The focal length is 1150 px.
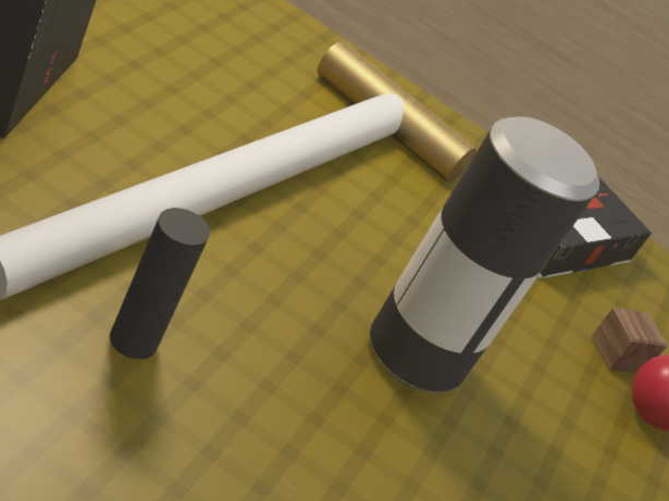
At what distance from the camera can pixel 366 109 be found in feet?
2.215

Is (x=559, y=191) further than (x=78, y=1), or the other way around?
(x=78, y=1)

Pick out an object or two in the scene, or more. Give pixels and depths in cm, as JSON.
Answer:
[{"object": "cylinder", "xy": [159, 283], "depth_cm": 46.5}, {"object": "can", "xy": [483, 252], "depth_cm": 49.5}, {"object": "cube", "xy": [628, 339], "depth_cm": 61.4}, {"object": "hammer", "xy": [223, 178], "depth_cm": 57.2}]

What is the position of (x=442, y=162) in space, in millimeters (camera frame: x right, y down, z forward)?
(65, -53, 689)

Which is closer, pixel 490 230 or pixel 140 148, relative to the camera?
pixel 490 230

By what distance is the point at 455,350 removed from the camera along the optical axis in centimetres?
52.9

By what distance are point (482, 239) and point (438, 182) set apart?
8.25 inches

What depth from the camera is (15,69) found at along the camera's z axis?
1.768 ft

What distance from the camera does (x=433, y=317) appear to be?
0.521 meters

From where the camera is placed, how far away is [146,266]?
465 millimetres

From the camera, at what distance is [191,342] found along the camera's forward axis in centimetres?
51.3

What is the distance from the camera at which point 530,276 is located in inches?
19.95

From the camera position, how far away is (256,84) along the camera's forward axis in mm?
696

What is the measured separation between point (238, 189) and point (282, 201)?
42 mm

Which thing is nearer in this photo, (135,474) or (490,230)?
(135,474)

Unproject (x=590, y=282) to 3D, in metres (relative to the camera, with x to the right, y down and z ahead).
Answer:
(0.153, 0.019, 0.685)

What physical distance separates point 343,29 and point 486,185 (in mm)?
1942

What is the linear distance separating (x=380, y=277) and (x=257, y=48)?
20.1 cm
